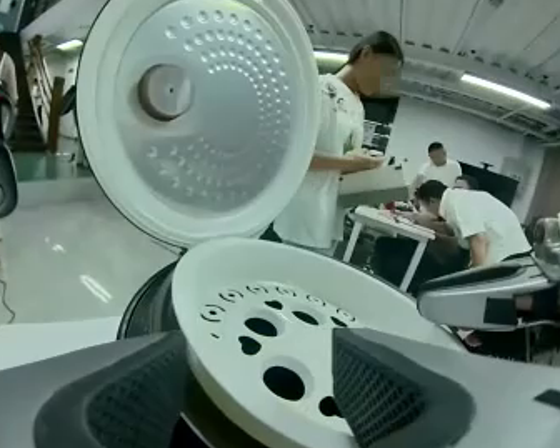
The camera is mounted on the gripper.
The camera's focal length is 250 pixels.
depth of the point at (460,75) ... 100 in
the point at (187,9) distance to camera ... 6 in
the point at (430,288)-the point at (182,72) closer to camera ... The point at (182,72)
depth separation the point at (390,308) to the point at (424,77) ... 124 in
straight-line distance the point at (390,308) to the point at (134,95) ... 11 in
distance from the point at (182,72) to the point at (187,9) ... 2 in
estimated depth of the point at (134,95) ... 6 in
